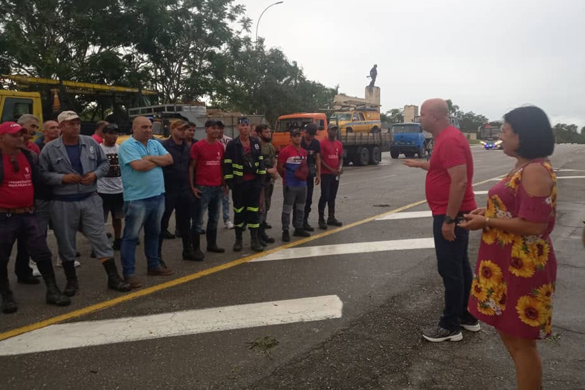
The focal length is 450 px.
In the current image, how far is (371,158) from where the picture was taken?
23.6m

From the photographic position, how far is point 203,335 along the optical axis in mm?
3656

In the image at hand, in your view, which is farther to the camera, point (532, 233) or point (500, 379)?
point (500, 379)

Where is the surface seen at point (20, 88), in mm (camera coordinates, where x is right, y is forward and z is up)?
(-7979, 13312, 3126)

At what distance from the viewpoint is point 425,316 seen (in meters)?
3.98

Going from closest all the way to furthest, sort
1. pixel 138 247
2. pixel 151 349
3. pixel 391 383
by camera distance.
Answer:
pixel 391 383 → pixel 151 349 → pixel 138 247

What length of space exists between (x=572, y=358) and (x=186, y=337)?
2868 millimetres

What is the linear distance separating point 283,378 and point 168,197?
334 centimetres

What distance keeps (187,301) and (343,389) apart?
2055 millimetres

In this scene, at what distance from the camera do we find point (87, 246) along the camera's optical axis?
6656mm

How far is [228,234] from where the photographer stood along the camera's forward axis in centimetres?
741

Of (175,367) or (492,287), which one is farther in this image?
(175,367)

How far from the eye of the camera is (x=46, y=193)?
4.42 m

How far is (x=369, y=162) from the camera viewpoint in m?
23.7

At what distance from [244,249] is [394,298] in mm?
2539

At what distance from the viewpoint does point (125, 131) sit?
48.6 ft

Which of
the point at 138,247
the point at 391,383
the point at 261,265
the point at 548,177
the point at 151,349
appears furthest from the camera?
the point at 138,247

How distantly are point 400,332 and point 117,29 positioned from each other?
2242 cm

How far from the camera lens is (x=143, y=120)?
4.89m

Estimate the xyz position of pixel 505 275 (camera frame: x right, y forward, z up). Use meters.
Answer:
(1.16, 2.47, -0.44)

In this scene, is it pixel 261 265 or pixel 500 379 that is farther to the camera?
pixel 261 265

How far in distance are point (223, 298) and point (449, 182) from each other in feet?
7.93

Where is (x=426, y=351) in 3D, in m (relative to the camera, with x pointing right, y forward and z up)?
(0.99, 3.34, -1.16)
